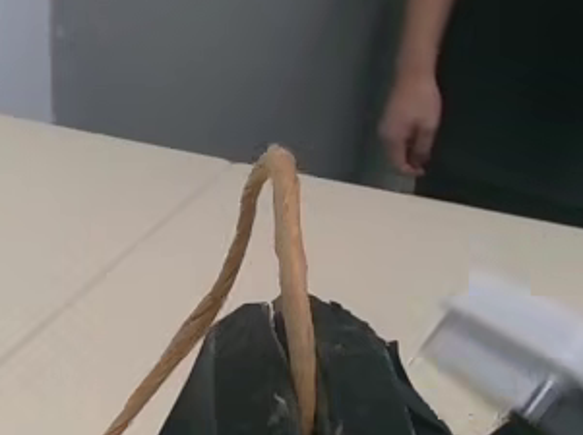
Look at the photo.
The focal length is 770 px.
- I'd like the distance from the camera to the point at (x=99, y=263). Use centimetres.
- Roughly 52.5 cm
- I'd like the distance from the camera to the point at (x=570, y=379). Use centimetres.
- Roughly 18.4 cm
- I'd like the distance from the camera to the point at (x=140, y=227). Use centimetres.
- Roughly 59.0 cm
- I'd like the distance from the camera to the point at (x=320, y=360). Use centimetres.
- Roughly 7.5 cm
